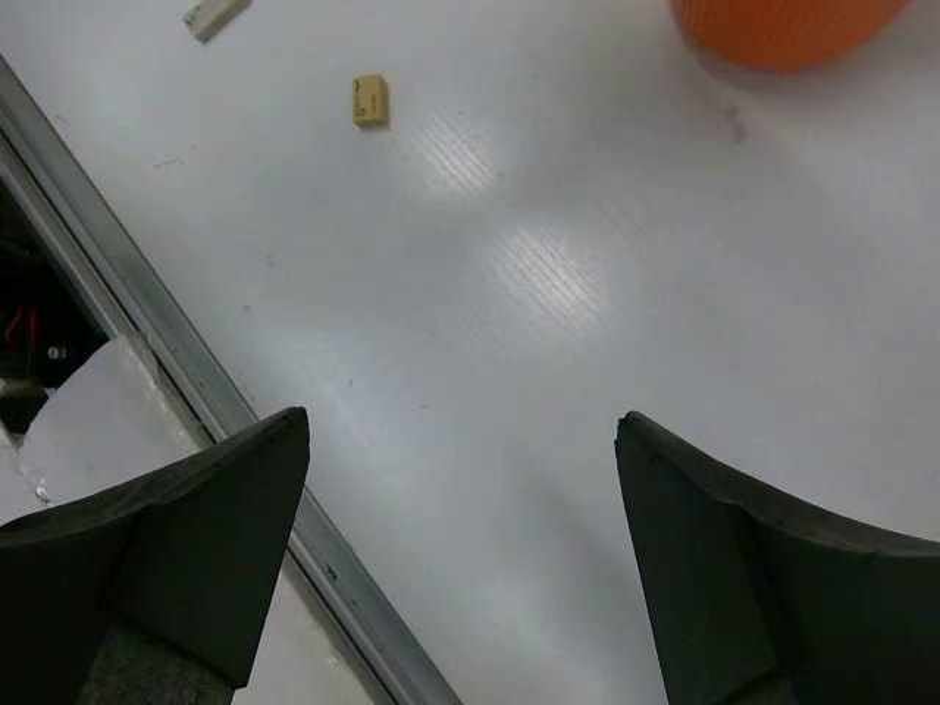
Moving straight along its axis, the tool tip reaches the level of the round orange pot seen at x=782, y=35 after 24.3 cm.
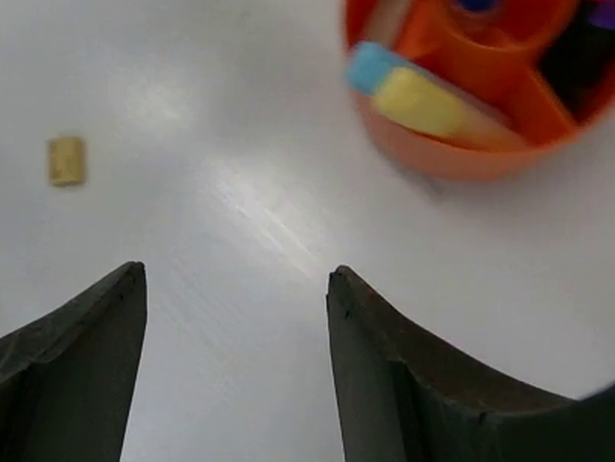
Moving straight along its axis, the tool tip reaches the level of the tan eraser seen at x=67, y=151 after 21.1 cm.
